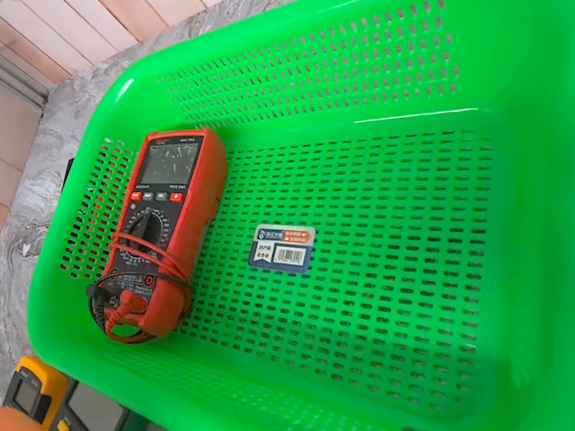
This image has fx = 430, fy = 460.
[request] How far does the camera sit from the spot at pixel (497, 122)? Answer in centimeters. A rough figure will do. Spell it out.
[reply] Thirty-one centimetres
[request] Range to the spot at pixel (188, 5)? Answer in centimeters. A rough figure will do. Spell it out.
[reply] Fifty-seven centimetres
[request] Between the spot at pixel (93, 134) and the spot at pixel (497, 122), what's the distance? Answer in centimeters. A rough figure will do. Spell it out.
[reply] Thirty-three centimetres
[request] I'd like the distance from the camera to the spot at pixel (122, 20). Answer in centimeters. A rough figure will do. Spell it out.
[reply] Sixty-one centimetres
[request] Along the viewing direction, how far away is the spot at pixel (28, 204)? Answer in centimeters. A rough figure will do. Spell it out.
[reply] Sixty-one centimetres
